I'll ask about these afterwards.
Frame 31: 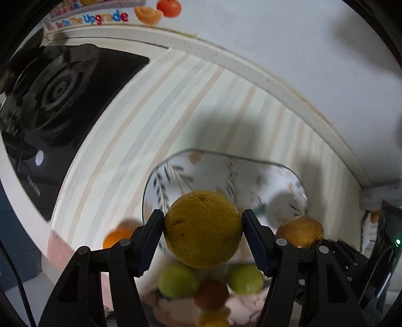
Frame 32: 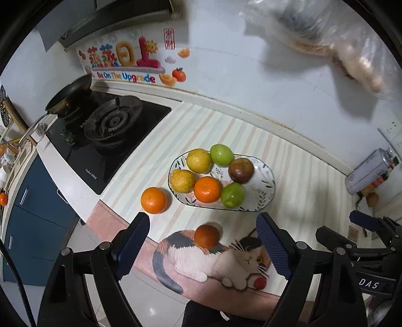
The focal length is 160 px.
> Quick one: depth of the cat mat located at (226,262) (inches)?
Approximately 12.2 inches.
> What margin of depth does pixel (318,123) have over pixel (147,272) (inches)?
Approximately 3.2 inches.
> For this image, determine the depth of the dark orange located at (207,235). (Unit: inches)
Approximately 11.7 inches.
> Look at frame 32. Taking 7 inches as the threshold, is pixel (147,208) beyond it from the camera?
Yes.
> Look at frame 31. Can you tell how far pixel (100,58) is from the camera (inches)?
Approximately 9.5 inches.
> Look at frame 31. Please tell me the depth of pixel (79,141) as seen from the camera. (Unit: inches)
Approximately 8.3 inches.
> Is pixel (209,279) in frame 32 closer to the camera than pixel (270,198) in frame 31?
No.
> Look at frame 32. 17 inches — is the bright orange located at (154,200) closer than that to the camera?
Yes.
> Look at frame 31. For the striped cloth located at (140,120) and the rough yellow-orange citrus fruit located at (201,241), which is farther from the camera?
The striped cloth.
